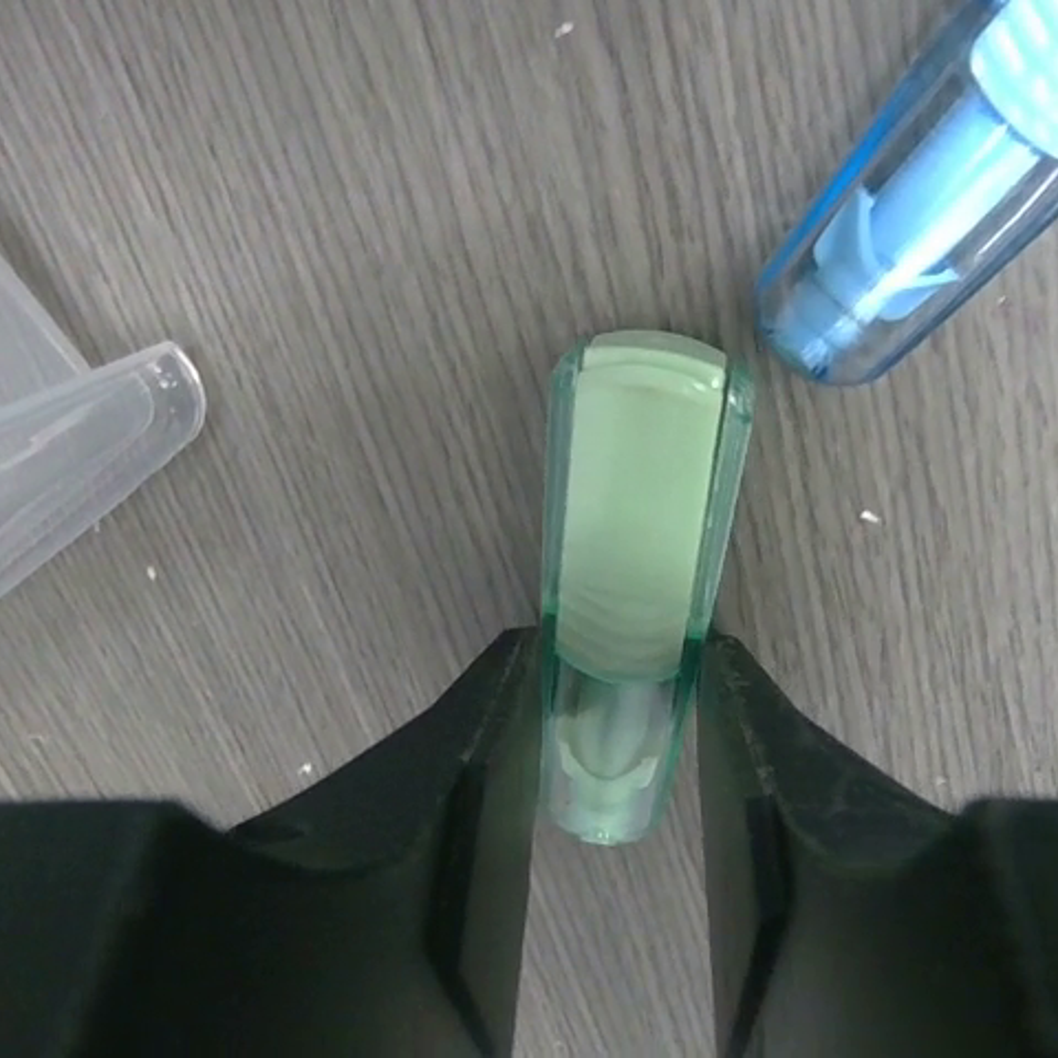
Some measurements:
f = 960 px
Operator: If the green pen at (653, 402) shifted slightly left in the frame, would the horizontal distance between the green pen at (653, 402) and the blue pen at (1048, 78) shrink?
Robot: no
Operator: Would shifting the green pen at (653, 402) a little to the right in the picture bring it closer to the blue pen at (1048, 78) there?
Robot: yes
